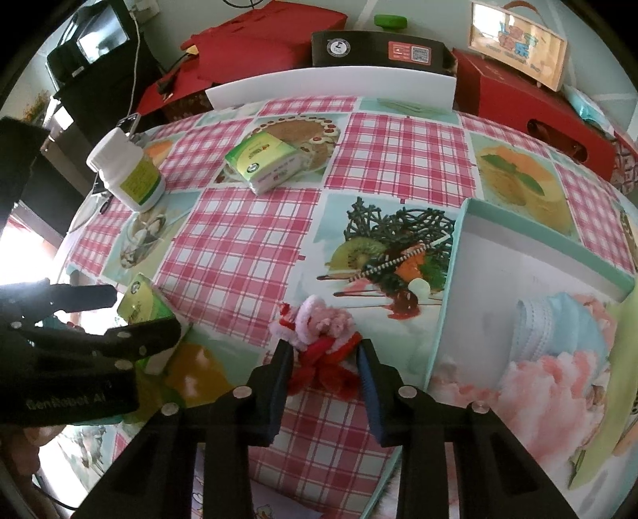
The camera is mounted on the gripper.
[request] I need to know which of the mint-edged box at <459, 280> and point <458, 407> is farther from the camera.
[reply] The mint-edged box at <459, 280>
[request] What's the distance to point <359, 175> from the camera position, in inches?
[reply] Approximately 7.0 inches
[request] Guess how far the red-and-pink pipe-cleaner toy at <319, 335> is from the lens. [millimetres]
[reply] Approximately 111 millimetres
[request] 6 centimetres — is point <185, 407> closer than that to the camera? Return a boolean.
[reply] False
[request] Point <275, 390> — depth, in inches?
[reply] Approximately 3.1 inches
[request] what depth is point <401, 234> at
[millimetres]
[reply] Approximately 153 millimetres
